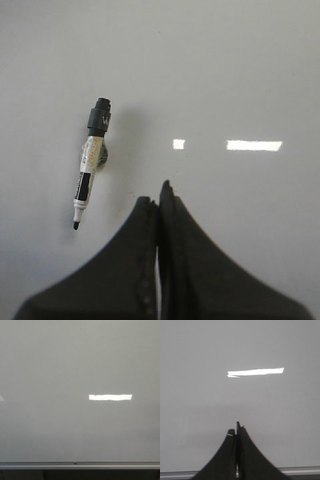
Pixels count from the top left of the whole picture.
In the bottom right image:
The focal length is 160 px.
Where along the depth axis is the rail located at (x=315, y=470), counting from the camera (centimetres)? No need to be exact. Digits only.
38

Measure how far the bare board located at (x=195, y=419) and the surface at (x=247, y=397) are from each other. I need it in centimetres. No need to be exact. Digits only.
12

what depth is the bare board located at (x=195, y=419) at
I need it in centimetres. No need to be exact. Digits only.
36

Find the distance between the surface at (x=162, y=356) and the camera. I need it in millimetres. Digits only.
347

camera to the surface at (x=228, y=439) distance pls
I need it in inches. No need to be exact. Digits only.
4

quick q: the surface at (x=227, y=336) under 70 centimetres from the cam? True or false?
True

